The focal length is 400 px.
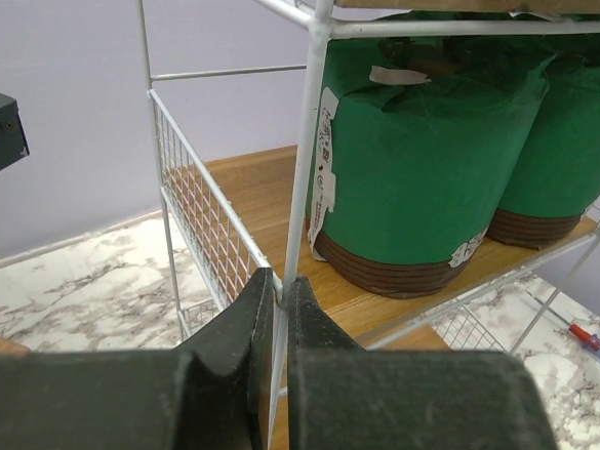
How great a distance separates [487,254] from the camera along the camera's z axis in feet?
0.901

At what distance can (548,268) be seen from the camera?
0.641m

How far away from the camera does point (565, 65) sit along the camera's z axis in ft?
0.725

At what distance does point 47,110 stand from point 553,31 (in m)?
0.540

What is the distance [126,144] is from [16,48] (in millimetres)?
165

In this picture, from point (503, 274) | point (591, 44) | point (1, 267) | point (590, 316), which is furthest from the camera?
point (590, 316)

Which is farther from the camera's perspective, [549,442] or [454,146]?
[454,146]

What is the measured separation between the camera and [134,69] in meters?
0.531

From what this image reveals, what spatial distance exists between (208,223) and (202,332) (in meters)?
0.155

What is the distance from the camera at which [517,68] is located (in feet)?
0.601

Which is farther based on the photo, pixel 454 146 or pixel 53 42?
pixel 53 42

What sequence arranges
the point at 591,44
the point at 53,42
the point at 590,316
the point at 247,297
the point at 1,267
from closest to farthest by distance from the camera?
the point at 247,297 → the point at 591,44 → the point at 53,42 → the point at 1,267 → the point at 590,316

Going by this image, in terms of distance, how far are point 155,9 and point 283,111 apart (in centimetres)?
27.0

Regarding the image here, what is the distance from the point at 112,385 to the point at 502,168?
0.209 meters

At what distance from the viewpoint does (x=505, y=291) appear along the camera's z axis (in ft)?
1.986

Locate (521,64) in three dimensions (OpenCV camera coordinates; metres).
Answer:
(0.103, -0.075, 0.186)

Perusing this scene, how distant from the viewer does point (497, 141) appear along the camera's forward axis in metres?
0.184

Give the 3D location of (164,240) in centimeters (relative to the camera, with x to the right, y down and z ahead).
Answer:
(-20.3, 2.3, 60.2)

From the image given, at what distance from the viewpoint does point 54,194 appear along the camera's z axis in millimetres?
548

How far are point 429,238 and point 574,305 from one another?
0.538 m

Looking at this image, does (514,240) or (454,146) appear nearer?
(454,146)

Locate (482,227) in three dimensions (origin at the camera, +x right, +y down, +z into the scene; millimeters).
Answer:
(103, 1, 226)

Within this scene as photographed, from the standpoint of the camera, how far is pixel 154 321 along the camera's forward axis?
491 millimetres
